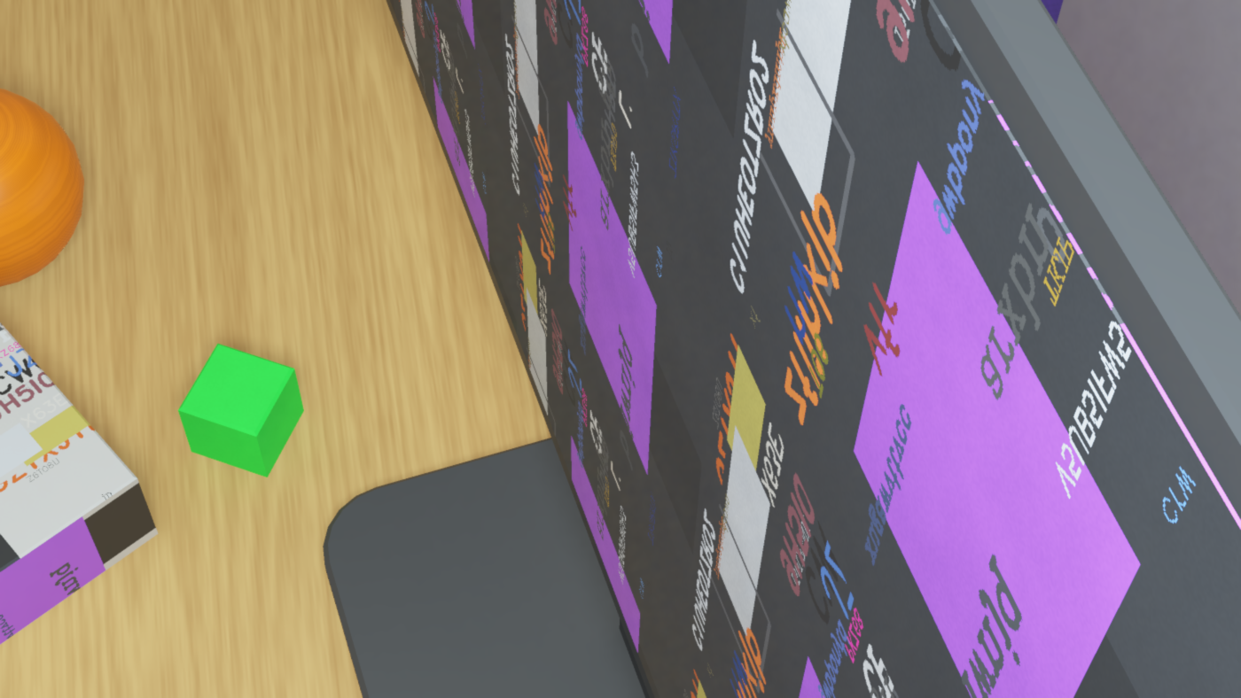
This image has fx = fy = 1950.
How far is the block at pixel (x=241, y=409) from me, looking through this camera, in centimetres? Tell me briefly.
About 69.7 centimeters.
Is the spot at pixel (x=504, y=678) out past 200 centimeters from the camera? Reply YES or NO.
NO
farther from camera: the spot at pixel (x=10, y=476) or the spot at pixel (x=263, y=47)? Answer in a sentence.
It would be the spot at pixel (x=263, y=47).
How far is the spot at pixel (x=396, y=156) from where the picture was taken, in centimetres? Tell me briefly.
80.4 centimeters.
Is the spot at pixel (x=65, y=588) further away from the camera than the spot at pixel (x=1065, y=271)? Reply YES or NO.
YES
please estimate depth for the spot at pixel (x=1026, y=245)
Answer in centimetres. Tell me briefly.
23.5 centimeters or so.
